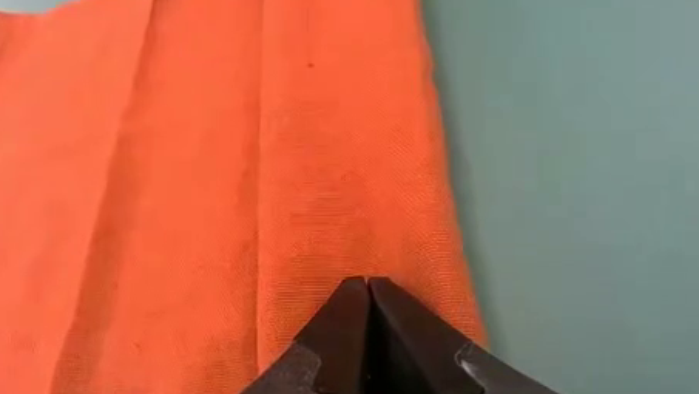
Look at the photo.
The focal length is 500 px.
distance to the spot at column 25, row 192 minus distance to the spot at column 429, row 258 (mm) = 64
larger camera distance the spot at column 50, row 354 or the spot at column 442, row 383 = spot at column 50, row 354
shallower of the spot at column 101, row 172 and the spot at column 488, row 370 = spot at column 488, row 370
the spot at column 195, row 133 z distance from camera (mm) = 168
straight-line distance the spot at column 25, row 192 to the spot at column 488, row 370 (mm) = 181
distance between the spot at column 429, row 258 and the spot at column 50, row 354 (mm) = 113
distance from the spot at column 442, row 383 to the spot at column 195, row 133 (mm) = 131
